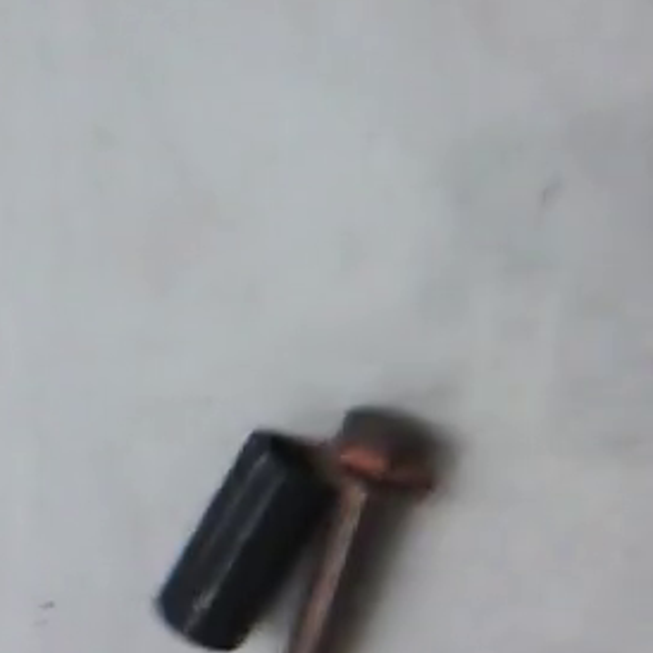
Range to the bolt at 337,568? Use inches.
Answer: 7.9 inches.
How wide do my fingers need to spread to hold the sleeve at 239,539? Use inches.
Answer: 0.7 inches.
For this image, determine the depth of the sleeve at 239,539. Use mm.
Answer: 198 millimeters.
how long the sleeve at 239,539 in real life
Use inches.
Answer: 1.6 inches.
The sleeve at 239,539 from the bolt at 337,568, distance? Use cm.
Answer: 1.7 centimeters.
